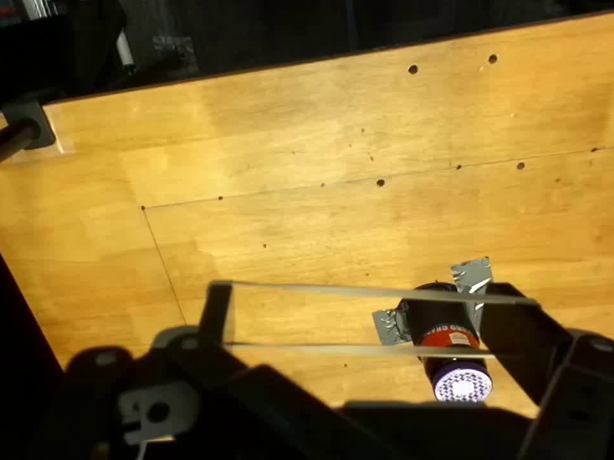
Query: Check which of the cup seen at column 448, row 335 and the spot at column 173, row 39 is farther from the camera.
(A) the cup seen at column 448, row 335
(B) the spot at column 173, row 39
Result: (B)
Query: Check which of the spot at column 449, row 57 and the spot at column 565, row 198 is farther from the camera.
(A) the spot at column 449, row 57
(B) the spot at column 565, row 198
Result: (B)
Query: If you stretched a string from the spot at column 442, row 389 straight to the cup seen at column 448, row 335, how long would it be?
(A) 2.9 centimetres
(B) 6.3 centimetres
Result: (B)
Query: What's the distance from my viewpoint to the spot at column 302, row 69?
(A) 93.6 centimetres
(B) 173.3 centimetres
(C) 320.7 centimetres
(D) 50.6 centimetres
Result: (D)
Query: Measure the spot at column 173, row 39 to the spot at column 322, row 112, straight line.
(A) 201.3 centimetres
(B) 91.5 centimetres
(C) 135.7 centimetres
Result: (B)
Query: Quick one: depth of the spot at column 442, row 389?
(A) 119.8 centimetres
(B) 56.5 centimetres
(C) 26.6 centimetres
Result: (B)
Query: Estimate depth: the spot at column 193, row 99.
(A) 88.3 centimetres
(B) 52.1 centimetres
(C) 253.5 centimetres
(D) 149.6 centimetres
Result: (B)
